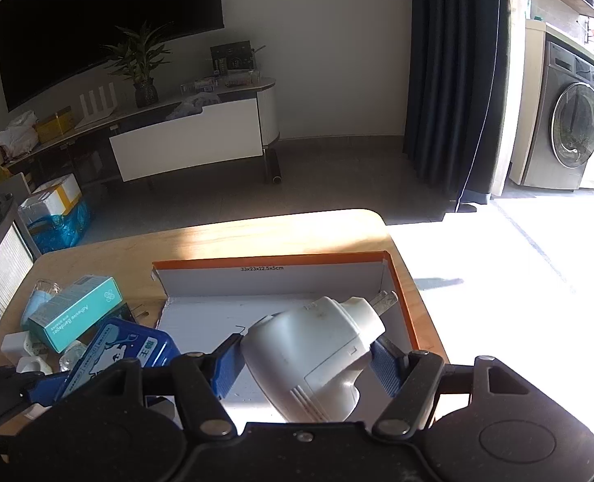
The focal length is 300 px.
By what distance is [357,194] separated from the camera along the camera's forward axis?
3.952 feet

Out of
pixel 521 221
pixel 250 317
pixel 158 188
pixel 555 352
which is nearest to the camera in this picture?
pixel 250 317

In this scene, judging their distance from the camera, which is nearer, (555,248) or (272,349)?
(272,349)

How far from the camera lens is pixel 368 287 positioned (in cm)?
28.3

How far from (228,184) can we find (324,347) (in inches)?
51.55

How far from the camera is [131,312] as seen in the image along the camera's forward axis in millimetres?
291

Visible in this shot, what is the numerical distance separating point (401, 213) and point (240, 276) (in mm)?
930

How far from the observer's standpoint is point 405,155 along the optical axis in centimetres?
148.5

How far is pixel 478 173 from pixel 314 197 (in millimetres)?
662

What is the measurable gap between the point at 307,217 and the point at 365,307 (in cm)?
28.5

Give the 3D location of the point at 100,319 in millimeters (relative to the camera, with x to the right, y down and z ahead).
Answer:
(-203, 75, 258)

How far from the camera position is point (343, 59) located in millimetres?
1268

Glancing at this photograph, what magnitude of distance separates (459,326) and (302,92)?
123.8cm

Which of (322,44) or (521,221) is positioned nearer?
(521,221)

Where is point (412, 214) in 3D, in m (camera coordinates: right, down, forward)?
(0.429, -0.102, 1.077)

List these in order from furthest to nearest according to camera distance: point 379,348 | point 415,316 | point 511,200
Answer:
point 511,200, point 415,316, point 379,348

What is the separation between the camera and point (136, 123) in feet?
3.476

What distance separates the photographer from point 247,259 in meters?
0.275

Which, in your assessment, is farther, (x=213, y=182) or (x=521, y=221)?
(x=213, y=182)

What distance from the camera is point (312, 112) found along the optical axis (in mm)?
1448

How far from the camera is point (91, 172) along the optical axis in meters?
1.229

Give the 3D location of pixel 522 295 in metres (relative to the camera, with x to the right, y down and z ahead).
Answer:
(0.698, 0.154, 0.740)

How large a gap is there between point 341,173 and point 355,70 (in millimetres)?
542
